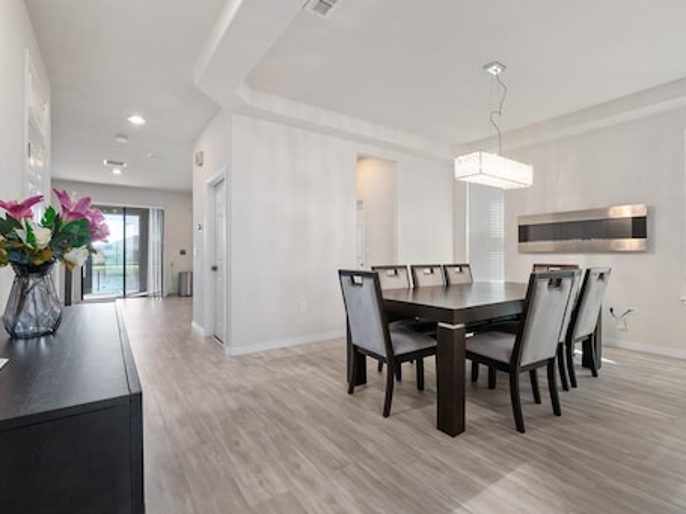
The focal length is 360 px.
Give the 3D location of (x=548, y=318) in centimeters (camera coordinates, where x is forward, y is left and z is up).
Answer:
(229, -127, -38)

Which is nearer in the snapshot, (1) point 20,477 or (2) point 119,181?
(1) point 20,477

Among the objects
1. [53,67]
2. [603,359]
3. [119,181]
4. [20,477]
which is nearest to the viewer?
[20,477]

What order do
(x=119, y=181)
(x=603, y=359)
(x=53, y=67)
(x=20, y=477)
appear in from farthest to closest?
(x=119, y=181), (x=603, y=359), (x=53, y=67), (x=20, y=477)

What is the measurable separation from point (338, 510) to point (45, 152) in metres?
3.72

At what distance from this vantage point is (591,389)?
287 cm

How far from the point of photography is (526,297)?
2153 millimetres

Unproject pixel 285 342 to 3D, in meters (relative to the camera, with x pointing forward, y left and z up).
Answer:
(4.09, 0.66, -0.98)

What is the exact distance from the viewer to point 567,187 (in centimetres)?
458

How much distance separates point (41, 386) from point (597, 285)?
350 centimetres

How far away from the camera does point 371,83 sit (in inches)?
139

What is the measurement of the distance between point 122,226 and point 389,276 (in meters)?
7.65

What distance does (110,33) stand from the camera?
2.59 metres

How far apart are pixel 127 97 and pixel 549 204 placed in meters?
5.10

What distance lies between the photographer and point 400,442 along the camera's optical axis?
6.69 feet

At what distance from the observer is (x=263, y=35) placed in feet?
7.69

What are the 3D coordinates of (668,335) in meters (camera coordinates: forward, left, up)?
(3.83, -3.33, -0.80)

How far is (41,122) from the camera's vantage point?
2.84 m

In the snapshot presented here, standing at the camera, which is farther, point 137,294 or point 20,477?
point 137,294

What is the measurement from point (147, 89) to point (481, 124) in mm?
3933

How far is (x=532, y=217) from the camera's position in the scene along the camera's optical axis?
15.9 feet

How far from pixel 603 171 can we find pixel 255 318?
433 centimetres

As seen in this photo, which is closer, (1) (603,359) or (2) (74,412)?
(2) (74,412)
